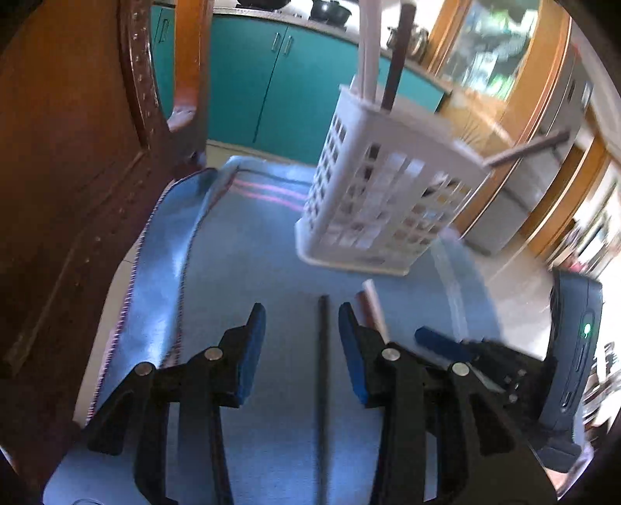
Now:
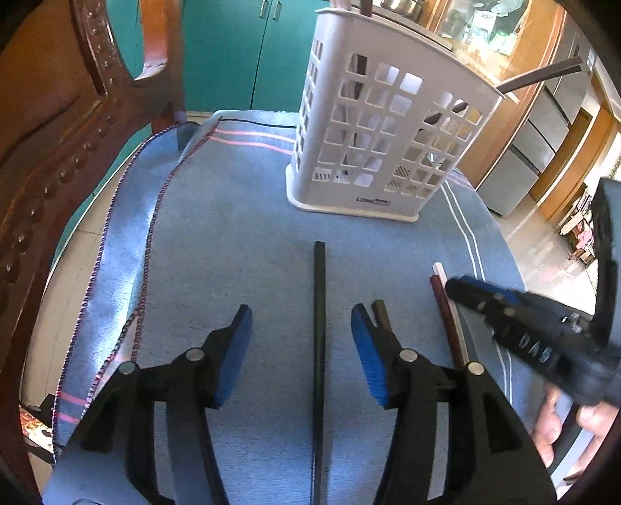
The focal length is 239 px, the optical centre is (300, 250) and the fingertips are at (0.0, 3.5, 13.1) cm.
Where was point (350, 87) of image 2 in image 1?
[362, 170]
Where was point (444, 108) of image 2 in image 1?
[439, 186]
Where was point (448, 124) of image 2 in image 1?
[441, 198]
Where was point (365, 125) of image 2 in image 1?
[372, 200]
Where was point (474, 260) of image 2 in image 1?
[452, 311]
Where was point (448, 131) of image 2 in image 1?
[440, 203]
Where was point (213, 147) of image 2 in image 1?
[233, 199]
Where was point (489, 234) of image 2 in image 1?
[470, 284]
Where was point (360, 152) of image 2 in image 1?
[365, 221]
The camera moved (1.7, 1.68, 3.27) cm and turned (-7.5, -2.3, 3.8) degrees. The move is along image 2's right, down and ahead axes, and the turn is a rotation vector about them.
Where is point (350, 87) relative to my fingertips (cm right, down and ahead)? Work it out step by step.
In image 1: (362, 170)
Lens distortion: too large to triangulate
Estimated depth ≈ 11.6 cm
Right of the camera ≈ 3.0 cm
Down from the camera ≈ -9.6 cm
From the fingertips = (right, down, depth) − fingertips = (3.0, -9.6, 11.6) − (0.0, 3.5, 13.1) = (3.0, -13.1, -1.5) cm
Between the fingers? no
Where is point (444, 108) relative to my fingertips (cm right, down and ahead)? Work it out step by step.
In image 1: (439, 186)
Lens distortion: too large to triangulate
Estimated depth ≈ 12.0 cm
Right of the camera ≈ 9.9 cm
Down from the camera ≈ -9.7 cm
From the fingertips = (right, down, depth) − fingertips = (9.9, -9.7, 12.0) − (0.0, 3.5, 13.1) = (9.9, -13.2, -1.1) cm
Between the fingers? no
